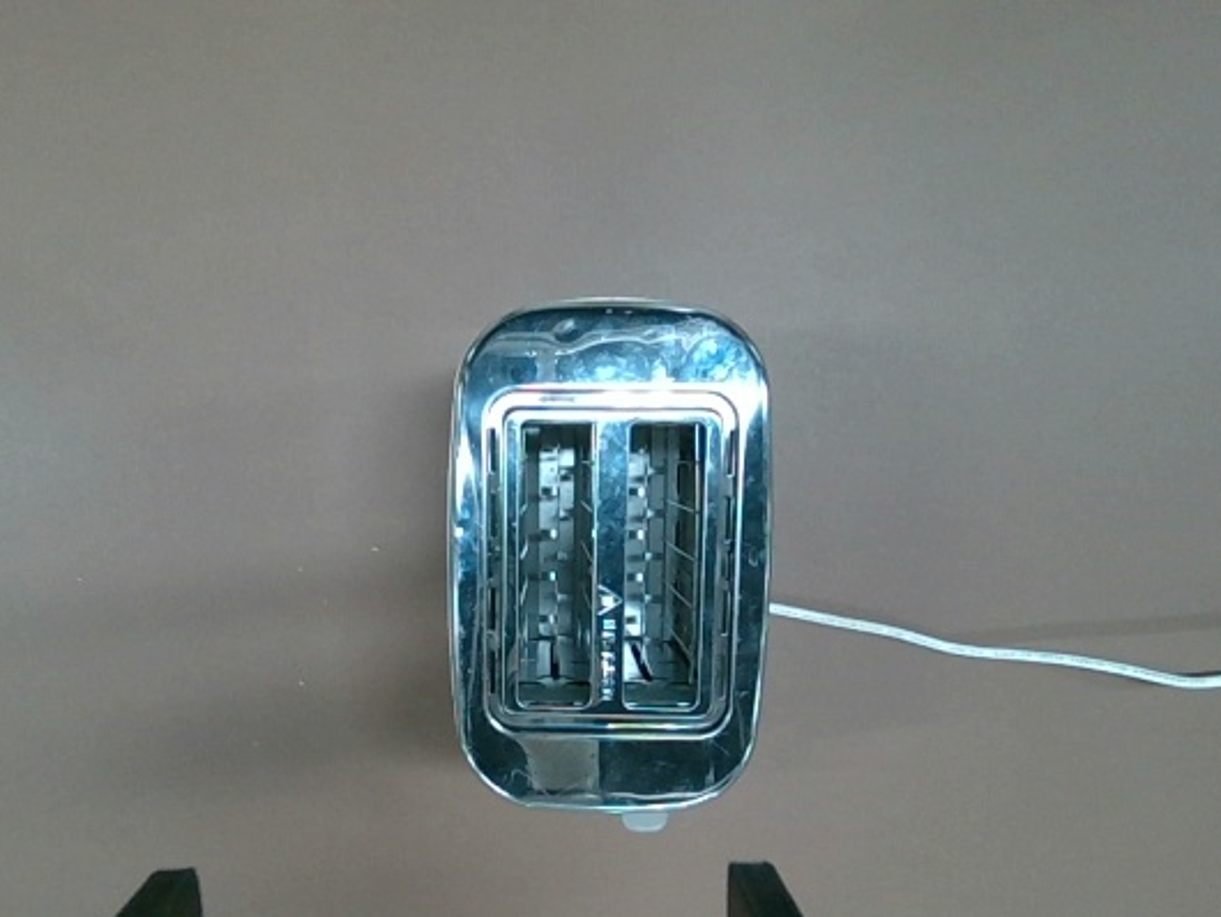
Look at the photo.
estimated depth of the toaster (m) = 0.418
the toaster breadth (m) = 0.152
the toaster actual length (m) = 0.245
